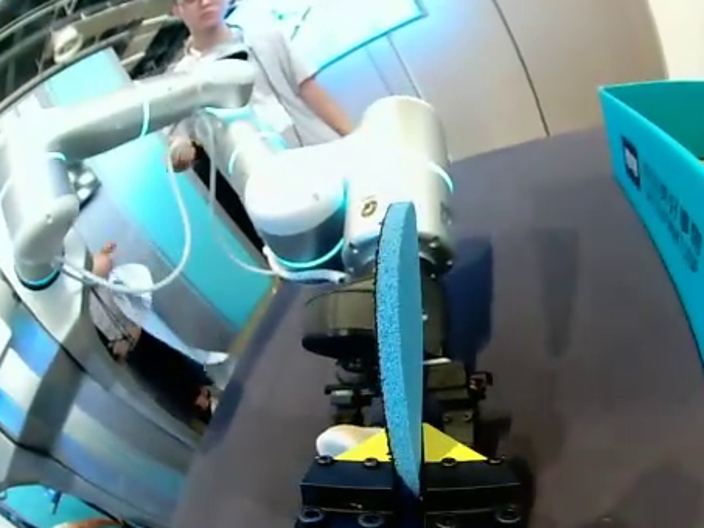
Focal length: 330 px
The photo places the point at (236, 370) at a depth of 52.9 centimeters.
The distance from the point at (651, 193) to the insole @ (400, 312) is 32.9 centimeters.
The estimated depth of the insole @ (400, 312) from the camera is 8.2 centimeters.
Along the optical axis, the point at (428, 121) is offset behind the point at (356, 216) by 4.3 centimeters.
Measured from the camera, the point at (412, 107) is 30.8 centimeters away.
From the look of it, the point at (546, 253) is 33.5 centimeters from the camera.
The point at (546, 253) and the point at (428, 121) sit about 20.2 centimeters from each other.
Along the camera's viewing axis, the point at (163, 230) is 223.1 centimeters out.
